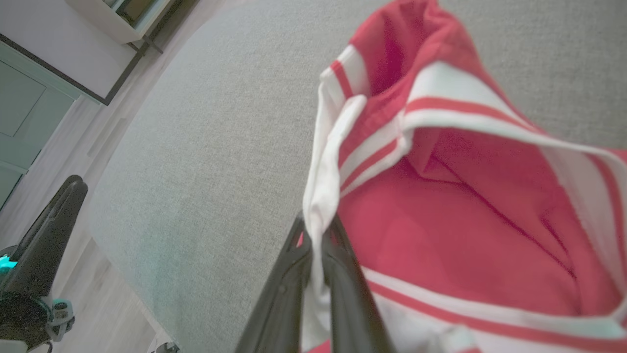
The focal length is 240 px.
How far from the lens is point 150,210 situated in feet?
1.018

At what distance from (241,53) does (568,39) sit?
345 millimetres

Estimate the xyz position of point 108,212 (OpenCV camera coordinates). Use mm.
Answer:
(-325, 26, 371)

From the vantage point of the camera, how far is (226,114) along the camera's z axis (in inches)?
11.43

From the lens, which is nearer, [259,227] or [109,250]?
[259,227]

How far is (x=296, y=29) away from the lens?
0.295 meters

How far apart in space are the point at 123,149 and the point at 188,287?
0.340m

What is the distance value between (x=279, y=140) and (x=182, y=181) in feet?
0.478

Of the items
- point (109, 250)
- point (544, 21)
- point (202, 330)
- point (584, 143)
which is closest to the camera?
point (584, 143)

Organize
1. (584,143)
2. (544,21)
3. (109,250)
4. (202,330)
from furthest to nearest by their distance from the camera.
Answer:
(109,250) > (202,330) > (544,21) > (584,143)

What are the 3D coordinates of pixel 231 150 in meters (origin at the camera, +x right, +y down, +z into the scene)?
(-0.089, -0.049, 0.260)

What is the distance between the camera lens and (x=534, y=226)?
0.108 m

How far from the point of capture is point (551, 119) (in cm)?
12.8

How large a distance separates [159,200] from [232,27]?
31.7 cm

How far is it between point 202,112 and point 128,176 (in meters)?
0.174

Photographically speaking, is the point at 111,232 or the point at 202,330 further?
the point at 111,232

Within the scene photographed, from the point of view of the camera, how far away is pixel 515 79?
5.68 inches

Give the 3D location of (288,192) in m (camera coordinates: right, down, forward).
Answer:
(-0.021, -0.002, 0.200)

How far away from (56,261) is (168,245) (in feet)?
0.352

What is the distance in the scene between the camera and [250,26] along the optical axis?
0.370 m

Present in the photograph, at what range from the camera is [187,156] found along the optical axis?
304mm

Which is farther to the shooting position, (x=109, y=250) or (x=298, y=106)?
(x=109, y=250)

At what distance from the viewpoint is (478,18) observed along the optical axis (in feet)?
0.572
